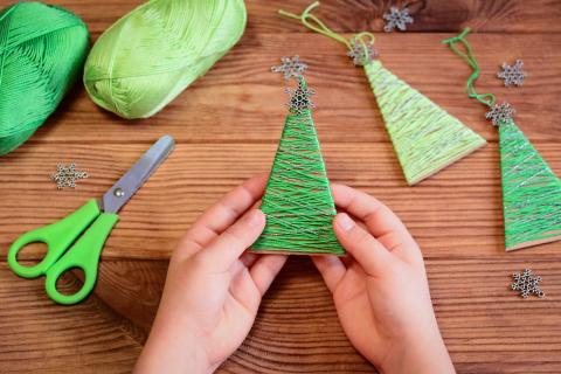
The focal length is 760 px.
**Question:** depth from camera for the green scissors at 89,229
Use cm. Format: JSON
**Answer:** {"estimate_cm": 49}

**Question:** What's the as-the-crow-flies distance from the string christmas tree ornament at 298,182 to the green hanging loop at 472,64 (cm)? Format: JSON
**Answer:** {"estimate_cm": 17}

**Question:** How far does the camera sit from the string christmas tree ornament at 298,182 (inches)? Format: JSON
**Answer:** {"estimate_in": 18}

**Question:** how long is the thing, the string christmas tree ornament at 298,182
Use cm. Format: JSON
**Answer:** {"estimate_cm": 12}

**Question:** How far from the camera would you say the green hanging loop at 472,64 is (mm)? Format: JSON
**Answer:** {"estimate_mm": 537}

